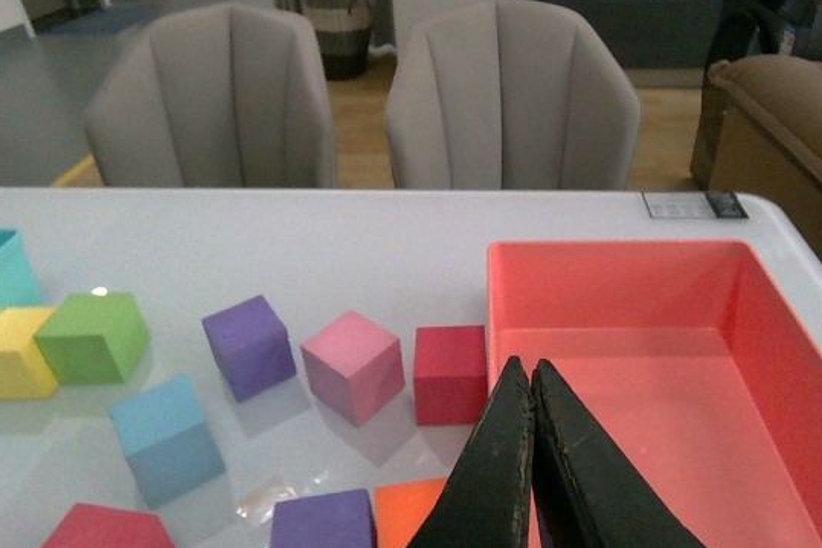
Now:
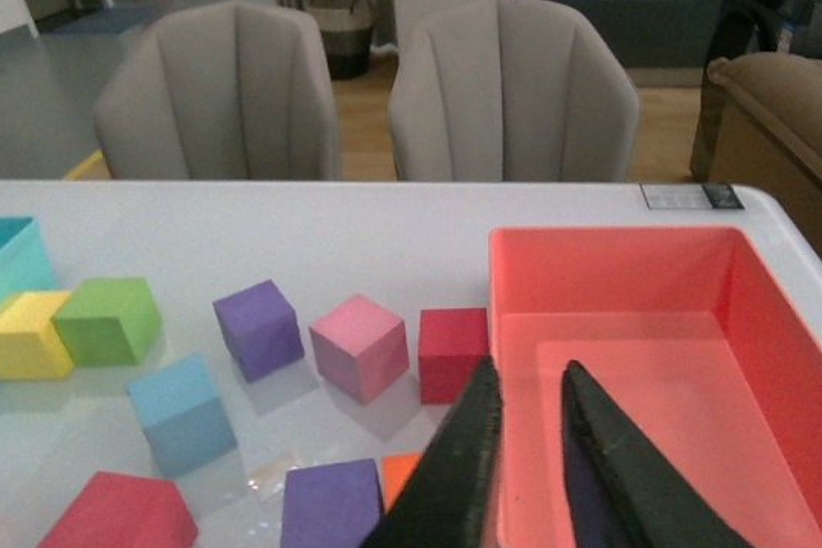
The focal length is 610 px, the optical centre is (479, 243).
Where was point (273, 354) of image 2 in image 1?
[264, 373]
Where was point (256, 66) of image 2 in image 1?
[251, 69]
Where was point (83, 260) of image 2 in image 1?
[70, 271]
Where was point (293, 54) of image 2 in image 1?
[288, 57]
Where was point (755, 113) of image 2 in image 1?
[757, 117]
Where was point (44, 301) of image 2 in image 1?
[27, 318]
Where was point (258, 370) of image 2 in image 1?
[248, 389]
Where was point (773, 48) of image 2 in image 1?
[775, 50]
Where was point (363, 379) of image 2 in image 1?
[357, 400]
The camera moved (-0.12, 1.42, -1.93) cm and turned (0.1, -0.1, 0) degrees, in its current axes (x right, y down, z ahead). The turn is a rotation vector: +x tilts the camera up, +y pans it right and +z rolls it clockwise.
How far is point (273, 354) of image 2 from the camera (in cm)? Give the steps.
Same point in image 1: (264, 373)
Lens distortion: small
With the camera's turn undone = (264, 373) rotated by (-0.1, 0.1, 0) degrees = (265, 374)
Disparity in y = 374 - 354 = 20 px
Pixels from centre = 374 - 243 = 131 px
Depth = (focal length × move down - pixels from centre × move ahead) / disparity = (610 × 1.42 - 131 × (-1.93)) / 20 = (866.2 - (-252.83)) / 20 = 1119.03 / 20 = 56.0 cm
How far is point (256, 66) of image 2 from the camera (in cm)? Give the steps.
Same point in image 1: (251, 69)
Lens distortion: small
With the camera's turn undone = (251, 69) rotated by (-0.1, 0.1, 0) degrees = (252, 70)
Disparity in x = 252 - 256 = -4 px, too small to triangulate
Depth ≈ 117.3 cm
